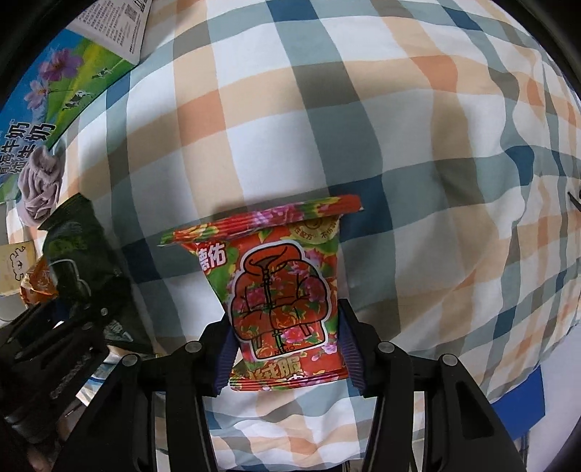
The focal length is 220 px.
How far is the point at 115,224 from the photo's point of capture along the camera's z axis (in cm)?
12.5

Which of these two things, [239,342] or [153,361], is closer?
[153,361]

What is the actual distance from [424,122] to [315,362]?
141mm

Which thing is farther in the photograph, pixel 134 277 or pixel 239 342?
pixel 134 277

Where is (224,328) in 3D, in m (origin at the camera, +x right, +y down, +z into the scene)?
(-0.028, 0.035, 0.089)

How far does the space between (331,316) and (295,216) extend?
4.6 centimetres

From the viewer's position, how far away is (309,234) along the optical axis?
90mm

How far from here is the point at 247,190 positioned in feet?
0.369

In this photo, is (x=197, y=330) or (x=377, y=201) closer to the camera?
(x=377, y=201)

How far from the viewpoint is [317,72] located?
9.5 cm

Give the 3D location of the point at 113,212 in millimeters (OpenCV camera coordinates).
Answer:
(-125, -25, 123)

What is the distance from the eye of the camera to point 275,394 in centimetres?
13.8

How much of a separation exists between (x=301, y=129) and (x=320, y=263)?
0.068 m

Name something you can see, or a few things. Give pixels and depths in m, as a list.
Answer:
- checked table (326, 127): 0.102 m
- red packet (283, 290): 0.093 m

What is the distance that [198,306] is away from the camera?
0.131 metres

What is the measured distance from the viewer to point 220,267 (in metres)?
0.092

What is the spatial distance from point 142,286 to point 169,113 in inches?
4.63

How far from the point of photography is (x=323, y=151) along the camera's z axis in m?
0.106
